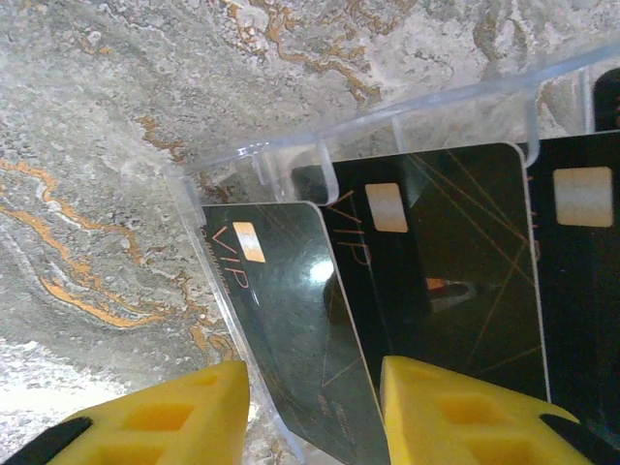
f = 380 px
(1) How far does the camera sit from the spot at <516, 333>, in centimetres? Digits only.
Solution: 7.1
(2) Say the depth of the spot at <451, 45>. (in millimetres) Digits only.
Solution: 129
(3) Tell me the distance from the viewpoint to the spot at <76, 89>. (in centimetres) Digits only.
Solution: 9.8
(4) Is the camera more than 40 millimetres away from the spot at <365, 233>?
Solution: yes
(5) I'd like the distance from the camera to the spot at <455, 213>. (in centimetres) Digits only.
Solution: 7.0
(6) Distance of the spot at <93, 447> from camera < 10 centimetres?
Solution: yes
